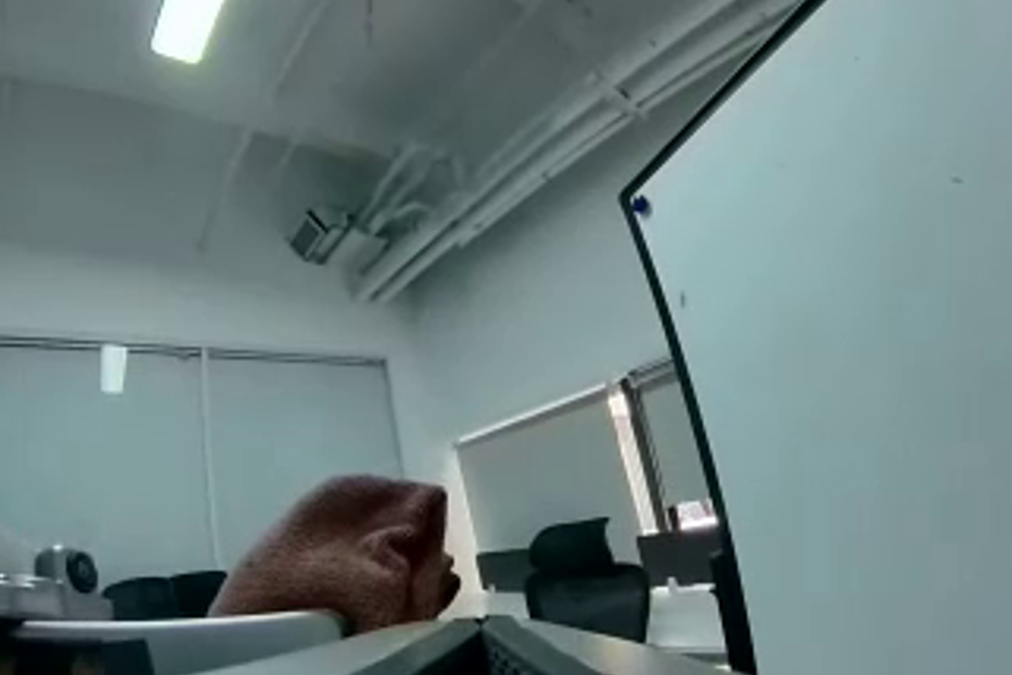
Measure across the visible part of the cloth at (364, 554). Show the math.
True span ≈ 7.8 cm
Opposite edges: (258, 542), (453, 564)
Span in the image = √((453 - 258)² + (564 - 542)²) = 196 px
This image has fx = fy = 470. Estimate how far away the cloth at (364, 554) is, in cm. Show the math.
Distance = focal length × true span / span in the image = 470 × 7.8 / 196 = 18.7 cm
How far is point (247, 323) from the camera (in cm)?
254.7
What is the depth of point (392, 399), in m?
3.059
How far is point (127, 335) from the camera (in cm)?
206.8
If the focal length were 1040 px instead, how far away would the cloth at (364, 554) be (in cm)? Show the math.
Distance = focal length × true span / span in the image = 1040 × 7.8 / 196 = 41.4 cm
